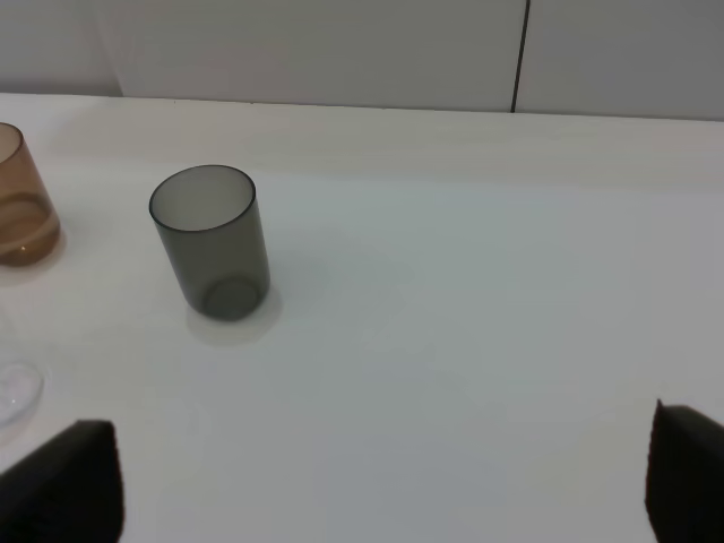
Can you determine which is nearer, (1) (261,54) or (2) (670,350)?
(2) (670,350)

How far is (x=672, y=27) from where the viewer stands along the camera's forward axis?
0.574m

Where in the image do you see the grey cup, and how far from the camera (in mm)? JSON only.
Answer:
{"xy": [212, 240], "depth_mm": 423}

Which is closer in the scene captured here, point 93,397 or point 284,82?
point 93,397

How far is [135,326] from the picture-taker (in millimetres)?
493

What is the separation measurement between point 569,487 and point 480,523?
5.6cm

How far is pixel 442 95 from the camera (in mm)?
654

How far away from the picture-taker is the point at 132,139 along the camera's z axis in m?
0.666

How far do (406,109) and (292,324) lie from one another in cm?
28.9

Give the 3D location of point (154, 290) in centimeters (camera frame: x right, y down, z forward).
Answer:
(-15.5, 1.1, 51.8)

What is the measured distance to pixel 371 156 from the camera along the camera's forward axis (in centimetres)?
62.2

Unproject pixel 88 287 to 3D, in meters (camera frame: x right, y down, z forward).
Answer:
(-0.208, 0.009, 0.527)

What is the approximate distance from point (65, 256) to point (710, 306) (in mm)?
488

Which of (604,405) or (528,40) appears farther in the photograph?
(528,40)

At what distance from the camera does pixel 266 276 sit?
495mm

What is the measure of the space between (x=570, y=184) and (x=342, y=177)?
0.195 metres

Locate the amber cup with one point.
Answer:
(17, 198)

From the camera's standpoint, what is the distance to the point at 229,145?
648mm

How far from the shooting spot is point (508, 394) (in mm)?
432
